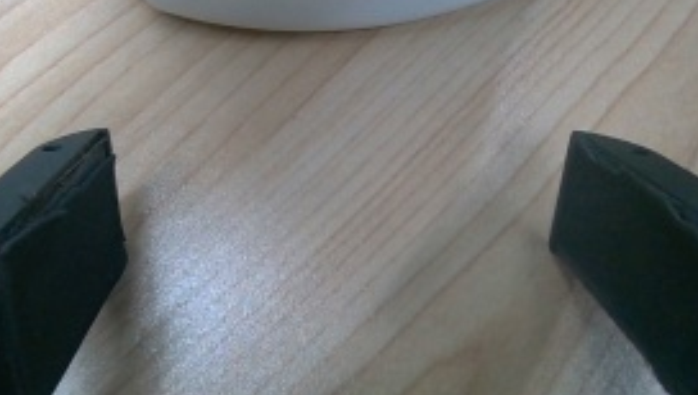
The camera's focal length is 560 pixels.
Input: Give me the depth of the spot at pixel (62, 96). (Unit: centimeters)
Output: roughly 11.0 centimeters
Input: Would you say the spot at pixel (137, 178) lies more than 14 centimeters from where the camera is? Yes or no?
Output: no
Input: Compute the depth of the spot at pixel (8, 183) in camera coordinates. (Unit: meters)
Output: roughly 0.070 meters
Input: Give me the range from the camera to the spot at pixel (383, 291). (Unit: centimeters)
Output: roughly 10.2 centimeters
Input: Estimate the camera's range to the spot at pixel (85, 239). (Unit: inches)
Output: roughly 3.0 inches
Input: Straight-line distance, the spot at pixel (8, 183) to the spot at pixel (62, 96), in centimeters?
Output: roughly 4.7 centimeters
